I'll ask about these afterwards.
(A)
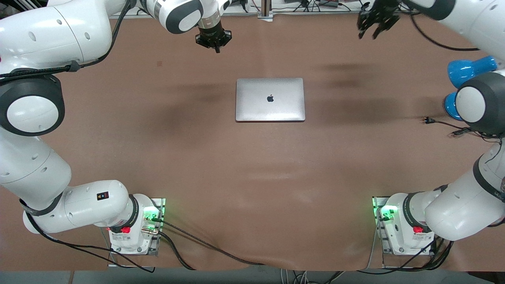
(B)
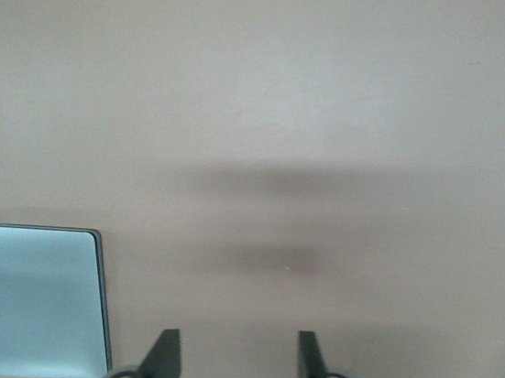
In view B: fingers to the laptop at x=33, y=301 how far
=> 400 millimeters
